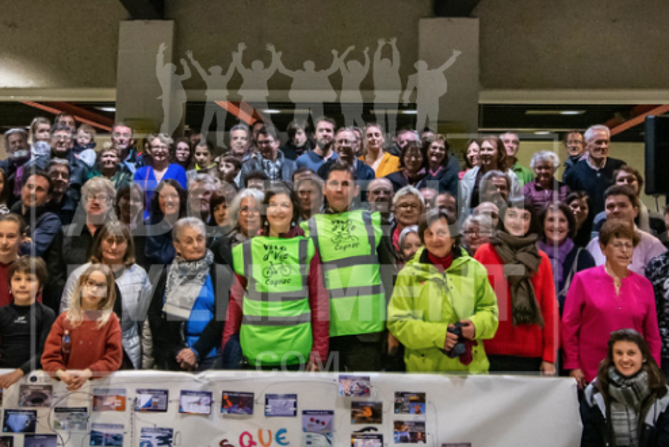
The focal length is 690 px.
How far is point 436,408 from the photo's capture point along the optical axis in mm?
3128

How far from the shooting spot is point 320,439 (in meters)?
3.06

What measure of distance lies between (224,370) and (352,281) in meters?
0.75

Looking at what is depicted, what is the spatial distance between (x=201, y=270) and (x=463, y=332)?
1328 mm

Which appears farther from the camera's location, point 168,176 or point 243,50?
point 243,50

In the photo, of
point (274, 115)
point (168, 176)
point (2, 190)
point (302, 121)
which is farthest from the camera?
point (274, 115)

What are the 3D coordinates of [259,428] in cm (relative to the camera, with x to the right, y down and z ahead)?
(-33, 90, 305)

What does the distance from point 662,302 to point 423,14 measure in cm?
486

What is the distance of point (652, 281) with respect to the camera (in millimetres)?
3702

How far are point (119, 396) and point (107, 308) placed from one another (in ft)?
1.33

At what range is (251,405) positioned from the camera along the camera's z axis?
3.04 meters

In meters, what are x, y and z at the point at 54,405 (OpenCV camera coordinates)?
(-1.22, 0.80, 2.98)

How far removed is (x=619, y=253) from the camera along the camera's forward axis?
344cm

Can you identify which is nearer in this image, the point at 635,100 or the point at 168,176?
the point at 168,176

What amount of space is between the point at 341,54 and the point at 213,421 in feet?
17.7

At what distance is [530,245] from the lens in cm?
354

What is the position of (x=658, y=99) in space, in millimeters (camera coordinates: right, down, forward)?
(3579, -1375, 7867)

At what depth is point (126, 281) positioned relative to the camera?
136 inches

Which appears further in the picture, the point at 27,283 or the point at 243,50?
the point at 243,50

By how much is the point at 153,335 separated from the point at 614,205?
8.66 feet

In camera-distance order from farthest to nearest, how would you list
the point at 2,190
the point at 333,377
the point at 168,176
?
the point at 168,176 → the point at 2,190 → the point at 333,377

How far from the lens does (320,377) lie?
3.08 meters

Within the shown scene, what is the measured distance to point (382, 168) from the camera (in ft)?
18.5
